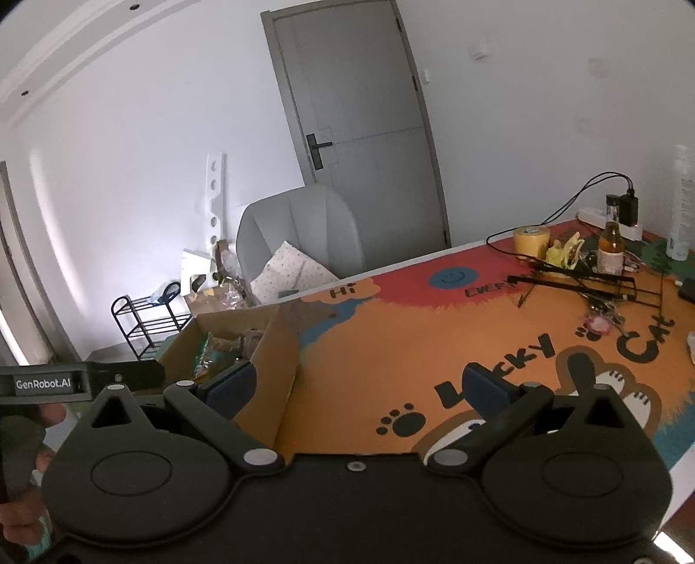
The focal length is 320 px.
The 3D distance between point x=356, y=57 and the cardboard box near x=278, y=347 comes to 6.5 feet.
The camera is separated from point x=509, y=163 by 3.9 feet.
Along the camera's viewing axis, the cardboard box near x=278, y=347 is 1.3 feet out.
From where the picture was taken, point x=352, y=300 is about 2.0 feet away.
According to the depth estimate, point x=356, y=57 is 5.5 feet from the camera.
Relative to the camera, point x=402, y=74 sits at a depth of 5.7 feet.
